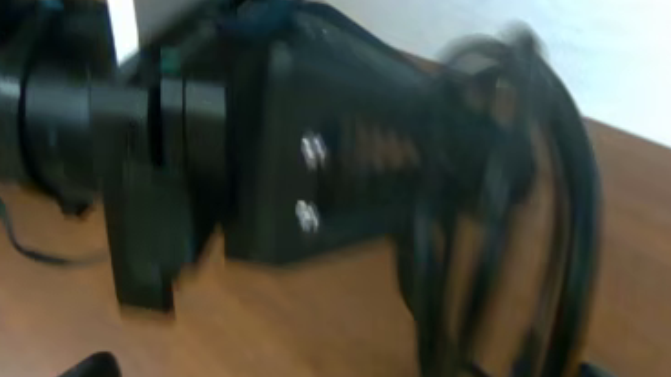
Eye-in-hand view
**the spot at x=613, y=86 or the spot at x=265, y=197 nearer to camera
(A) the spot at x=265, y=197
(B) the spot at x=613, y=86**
(A)

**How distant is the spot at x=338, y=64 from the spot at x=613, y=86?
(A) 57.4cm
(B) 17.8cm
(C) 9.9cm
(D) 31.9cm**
(A)

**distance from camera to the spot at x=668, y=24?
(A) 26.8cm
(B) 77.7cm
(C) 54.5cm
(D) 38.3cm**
(C)

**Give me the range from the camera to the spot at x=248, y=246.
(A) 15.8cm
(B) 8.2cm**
(A)

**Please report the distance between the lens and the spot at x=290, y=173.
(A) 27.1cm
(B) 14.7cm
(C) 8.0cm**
(B)

